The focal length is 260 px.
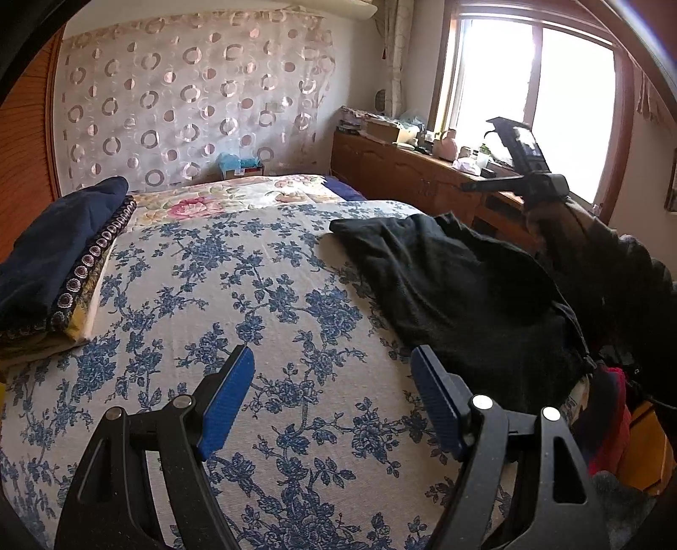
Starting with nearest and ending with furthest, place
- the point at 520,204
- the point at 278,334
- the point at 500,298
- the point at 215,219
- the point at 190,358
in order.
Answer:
the point at 190,358
the point at 278,334
the point at 500,298
the point at 215,219
the point at 520,204

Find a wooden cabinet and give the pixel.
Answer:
[406,174]

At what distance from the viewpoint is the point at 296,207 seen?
1.370 feet

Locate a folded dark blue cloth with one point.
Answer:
(55, 250)

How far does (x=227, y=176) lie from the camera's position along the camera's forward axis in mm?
1641

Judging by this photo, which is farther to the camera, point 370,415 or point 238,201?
point 238,201

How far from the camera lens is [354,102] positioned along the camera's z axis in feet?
6.345

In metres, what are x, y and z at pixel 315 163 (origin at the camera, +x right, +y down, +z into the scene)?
(-0.145, -1.081, 2.143)

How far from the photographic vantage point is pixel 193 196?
1081mm

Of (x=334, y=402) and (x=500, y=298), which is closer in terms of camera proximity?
(x=334, y=402)

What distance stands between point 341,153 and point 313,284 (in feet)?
6.987

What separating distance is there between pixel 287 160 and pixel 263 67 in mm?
844

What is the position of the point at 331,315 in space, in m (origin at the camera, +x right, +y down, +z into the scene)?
(0.000, 0.027, 0.230)

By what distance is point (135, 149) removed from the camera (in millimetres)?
1278

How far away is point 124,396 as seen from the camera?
13.0 cm

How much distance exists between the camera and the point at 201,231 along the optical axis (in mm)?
320

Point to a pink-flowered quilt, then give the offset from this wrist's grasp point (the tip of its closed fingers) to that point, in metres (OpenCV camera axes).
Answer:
(237, 197), offset (-0.432, -0.439, 0.976)

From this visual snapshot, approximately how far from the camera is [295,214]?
0.394m

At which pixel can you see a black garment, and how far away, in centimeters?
(461, 292), 25.3 centimeters

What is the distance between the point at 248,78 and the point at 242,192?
1116 mm

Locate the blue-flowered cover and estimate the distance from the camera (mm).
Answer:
(237, 296), 233 mm

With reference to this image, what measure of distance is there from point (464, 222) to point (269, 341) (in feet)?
4.765
